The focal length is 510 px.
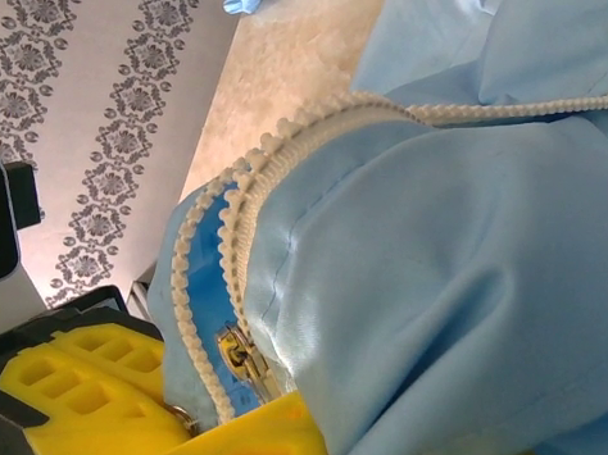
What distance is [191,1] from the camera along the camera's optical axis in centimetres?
68.4

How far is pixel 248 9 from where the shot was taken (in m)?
0.59

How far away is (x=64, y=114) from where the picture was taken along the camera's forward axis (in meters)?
0.65

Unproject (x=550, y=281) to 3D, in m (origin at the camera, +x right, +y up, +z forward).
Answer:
(0.034, -0.007, 0.067)

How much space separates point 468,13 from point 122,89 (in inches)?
21.12

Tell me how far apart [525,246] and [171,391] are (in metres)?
0.10

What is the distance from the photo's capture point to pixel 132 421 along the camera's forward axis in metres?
0.13

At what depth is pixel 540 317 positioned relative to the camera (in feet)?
0.21

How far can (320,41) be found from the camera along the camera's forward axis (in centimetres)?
44.8

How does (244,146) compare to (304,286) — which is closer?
(304,286)

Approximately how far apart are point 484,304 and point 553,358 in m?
0.01

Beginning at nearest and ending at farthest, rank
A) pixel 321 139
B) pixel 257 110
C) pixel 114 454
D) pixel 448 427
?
pixel 448 427 < pixel 321 139 < pixel 114 454 < pixel 257 110

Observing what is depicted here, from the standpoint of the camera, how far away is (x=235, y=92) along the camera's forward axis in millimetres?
586

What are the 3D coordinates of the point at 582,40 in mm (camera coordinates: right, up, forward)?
(94, 63, 164)

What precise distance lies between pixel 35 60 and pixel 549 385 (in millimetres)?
693

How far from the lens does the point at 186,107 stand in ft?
2.34

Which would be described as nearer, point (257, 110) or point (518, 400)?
point (518, 400)

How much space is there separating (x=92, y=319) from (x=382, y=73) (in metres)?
0.20

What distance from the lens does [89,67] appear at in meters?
0.65

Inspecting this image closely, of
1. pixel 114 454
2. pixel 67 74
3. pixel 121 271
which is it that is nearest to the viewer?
pixel 114 454

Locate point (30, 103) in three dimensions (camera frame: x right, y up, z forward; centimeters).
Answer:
(-33.2, 15.1, 62.5)

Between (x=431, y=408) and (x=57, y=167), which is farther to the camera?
(x=57, y=167)

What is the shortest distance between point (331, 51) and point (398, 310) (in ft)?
1.29
